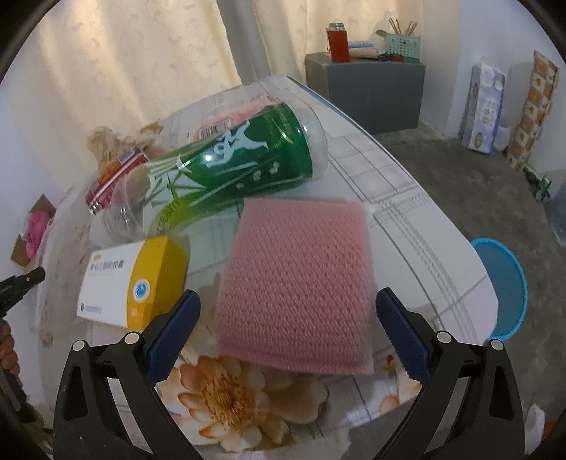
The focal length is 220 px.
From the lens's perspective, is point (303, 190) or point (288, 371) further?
point (303, 190)

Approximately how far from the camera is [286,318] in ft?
0.332

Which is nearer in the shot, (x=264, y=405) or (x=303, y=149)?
(x=264, y=405)

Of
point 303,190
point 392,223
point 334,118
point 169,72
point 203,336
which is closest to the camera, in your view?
point 203,336

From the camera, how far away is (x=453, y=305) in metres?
0.110

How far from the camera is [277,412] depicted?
95 mm

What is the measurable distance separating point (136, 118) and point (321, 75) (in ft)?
2.878

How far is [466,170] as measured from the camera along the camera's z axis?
755 millimetres

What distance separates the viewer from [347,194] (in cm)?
17.9

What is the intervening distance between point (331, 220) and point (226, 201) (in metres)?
0.083

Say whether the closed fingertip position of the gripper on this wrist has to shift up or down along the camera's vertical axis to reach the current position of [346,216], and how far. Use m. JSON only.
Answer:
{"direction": "up", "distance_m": 0.046}

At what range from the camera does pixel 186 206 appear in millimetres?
149

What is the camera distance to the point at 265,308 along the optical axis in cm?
10.5

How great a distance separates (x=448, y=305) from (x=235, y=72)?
1.068 meters

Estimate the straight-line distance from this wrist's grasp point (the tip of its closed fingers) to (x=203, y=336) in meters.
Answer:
0.071

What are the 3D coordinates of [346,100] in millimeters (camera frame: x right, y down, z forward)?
(244, -568, 795)

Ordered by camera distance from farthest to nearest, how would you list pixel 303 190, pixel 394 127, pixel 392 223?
pixel 394 127, pixel 303 190, pixel 392 223

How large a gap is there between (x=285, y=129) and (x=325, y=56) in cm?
100.8

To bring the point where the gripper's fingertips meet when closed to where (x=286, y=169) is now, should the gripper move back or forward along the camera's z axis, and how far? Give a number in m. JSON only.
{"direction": "forward", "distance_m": 0.023}

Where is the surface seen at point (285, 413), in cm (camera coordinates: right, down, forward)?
(-0.3, 10.6, 9.4)

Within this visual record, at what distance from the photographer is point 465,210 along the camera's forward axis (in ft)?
2.109

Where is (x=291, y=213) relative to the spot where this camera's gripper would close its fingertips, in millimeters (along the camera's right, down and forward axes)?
(0, -48, 10)

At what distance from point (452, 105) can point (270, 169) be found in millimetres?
1217

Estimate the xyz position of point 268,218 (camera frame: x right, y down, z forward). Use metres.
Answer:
(-0.013, -0.009, 0.138)

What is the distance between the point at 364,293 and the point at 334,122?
0.227 m

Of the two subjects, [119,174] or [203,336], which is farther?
[119,174]

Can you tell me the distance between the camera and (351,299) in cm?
10.1
